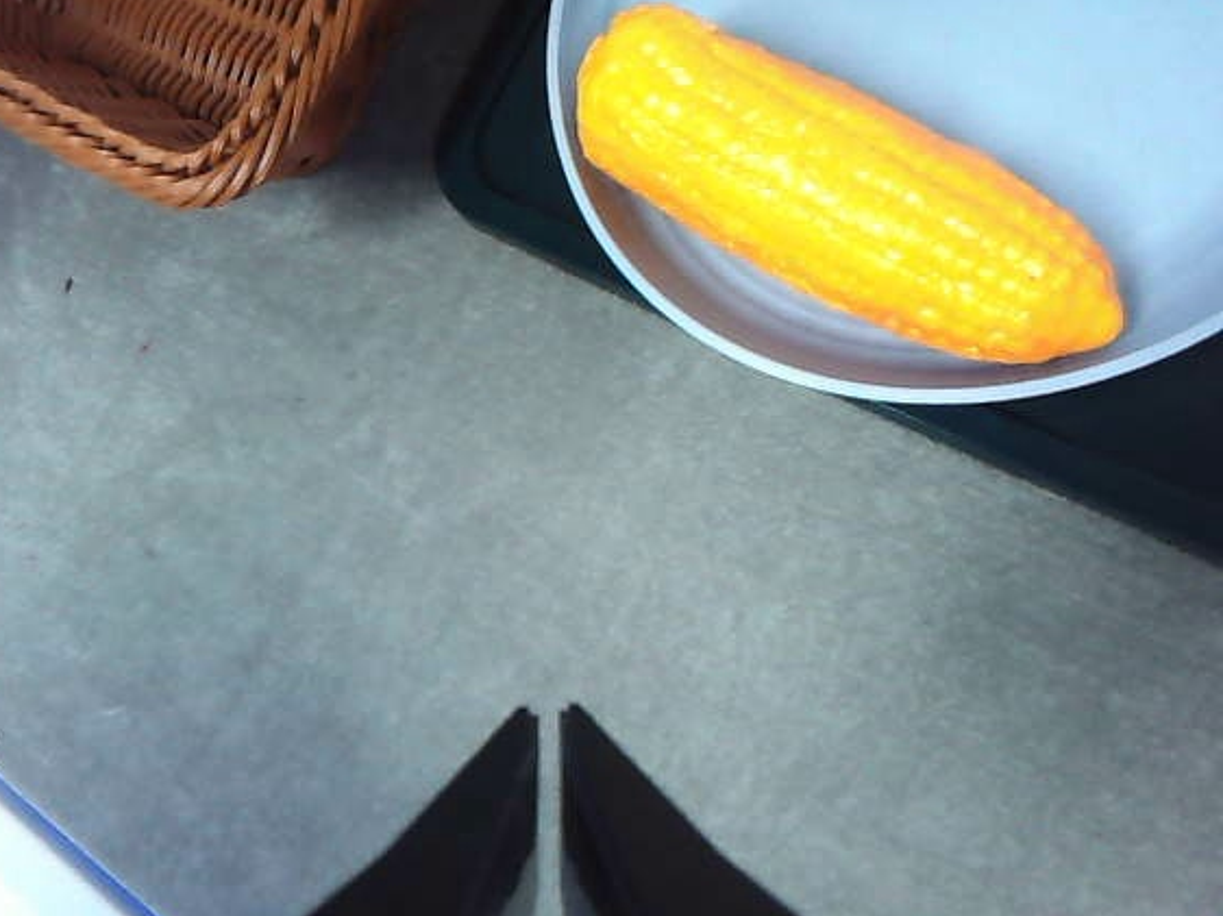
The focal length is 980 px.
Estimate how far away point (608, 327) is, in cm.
27.2
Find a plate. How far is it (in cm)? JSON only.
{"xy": [701, 307], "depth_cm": 24.3}
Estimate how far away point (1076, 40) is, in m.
0.239
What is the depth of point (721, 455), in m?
0.257
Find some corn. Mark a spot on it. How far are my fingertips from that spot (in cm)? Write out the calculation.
Where the fingertips would meet: pixel (551, 735), depth ~ 12.3 cm
Corn: pixel (851, 181), depth ~ 21.2 cm
Ahead = object depth - fingertip depth = 21.2 - 12.3 = 8.9 cm
Right of the fingertips ~ 6.5 cm
Down from the fingertips ~ -9.8 cm
Straight-line distance = sqrt(ahead**2 + right**2 + down**2) = sqrt(8.9**2 + 6.5**2 + (-9.8)**2) = 14.7 cm
